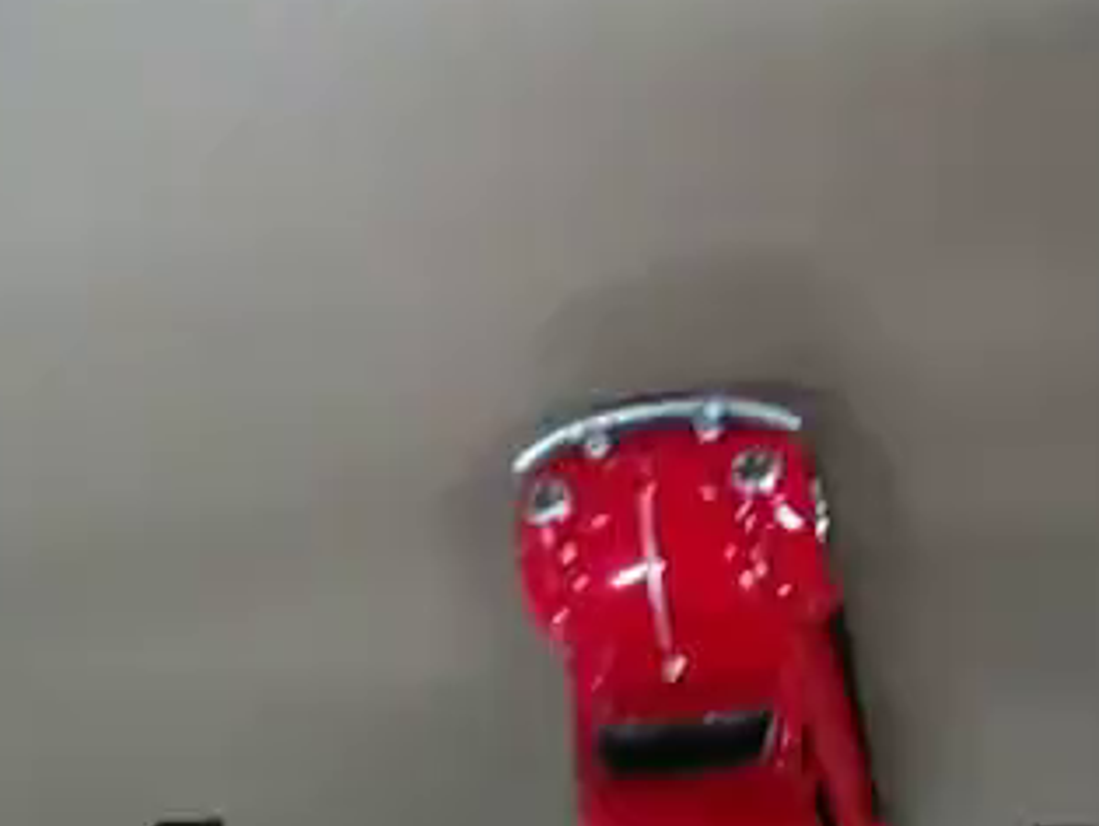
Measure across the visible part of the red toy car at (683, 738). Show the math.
Physical size ≈ 4.2 cm
Edges: (577, 761), (855, 703)
Size in pixels = √((855 − 577)² + (761 − 703)²) = 284 px
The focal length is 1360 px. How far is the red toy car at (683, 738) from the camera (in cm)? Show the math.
Distance from the camera = focal length × physical size / size in pixels = 1360 × 4.2 / 284 = 20.1 cm
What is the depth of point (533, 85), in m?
0.196
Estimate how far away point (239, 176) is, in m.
0.206
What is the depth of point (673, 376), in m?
0.208
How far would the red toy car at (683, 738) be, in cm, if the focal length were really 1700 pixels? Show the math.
Distance from the camera = focal length × physical size / size in pixels = 1700 × 4.2 / 284 = 25.1 cm
